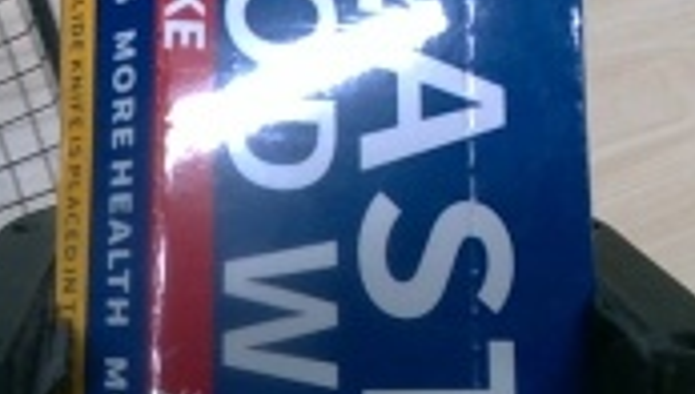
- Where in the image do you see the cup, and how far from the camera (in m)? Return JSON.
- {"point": null, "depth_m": null}
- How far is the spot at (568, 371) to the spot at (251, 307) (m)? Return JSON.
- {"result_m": 0.031}
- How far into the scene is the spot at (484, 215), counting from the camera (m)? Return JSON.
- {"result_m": 0.087}
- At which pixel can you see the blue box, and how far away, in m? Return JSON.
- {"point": [367, 215], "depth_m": 0.084}
